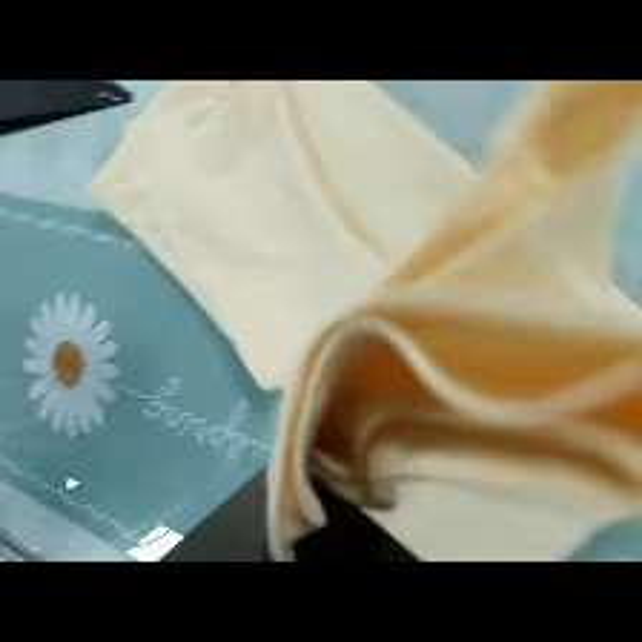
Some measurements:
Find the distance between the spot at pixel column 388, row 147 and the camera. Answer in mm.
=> 401 mm
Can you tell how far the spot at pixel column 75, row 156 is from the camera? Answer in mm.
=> 555 mm
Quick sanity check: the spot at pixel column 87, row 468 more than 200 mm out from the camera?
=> yes
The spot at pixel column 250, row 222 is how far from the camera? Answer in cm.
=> 45.9 cm
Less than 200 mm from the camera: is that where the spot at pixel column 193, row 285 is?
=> no
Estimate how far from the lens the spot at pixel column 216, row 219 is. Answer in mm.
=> 475 mm
